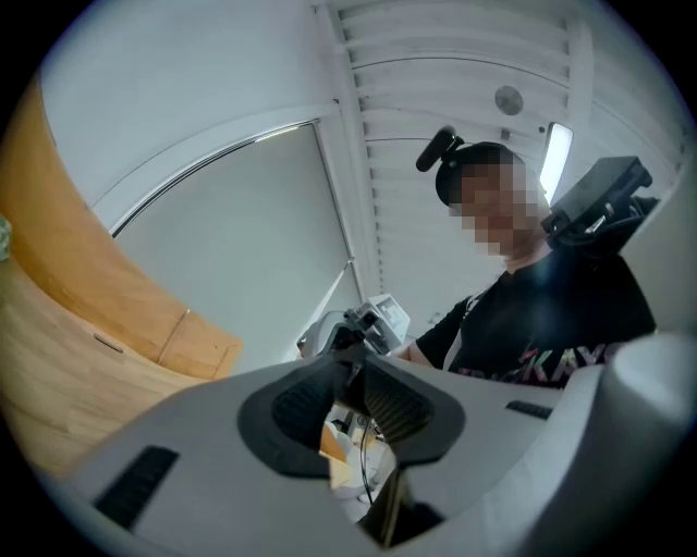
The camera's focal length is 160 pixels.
Point (271,348) — depth, in m? Digits only.

1.29

depth from camera for point (334,137)
Measure in m. Digits only.

1.21

I want to know how far point (271,348) is from point (401,215). Measure in m. Digits only.

1.98

From where this photo was taken, how far away is point (274,196), in m? Digits only.

1.01

Which object lies further away from the lens, point (375,273) or point (334,287)?

point (375,273)

Of the two, point (419,373) and point (401,215), which is closest to the camera?

point (419,373)

Any idea how far point (375,273) is from point (419,373), in m? Digits only.

2.68

